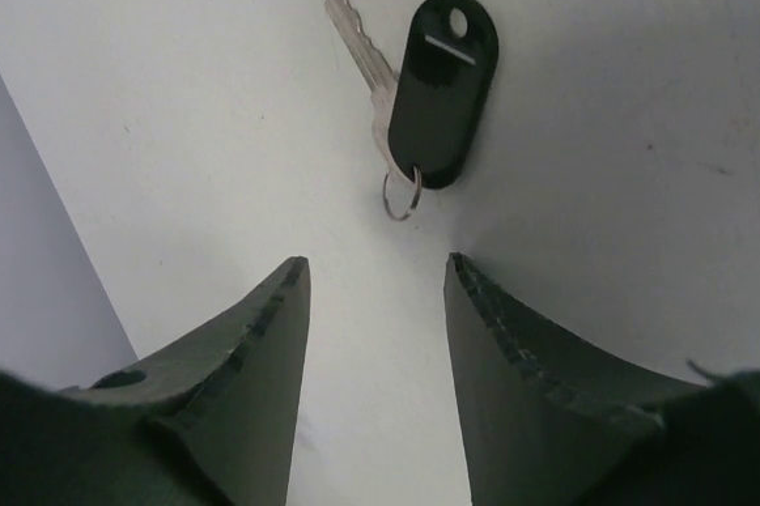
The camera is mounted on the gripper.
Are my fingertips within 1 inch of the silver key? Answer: no
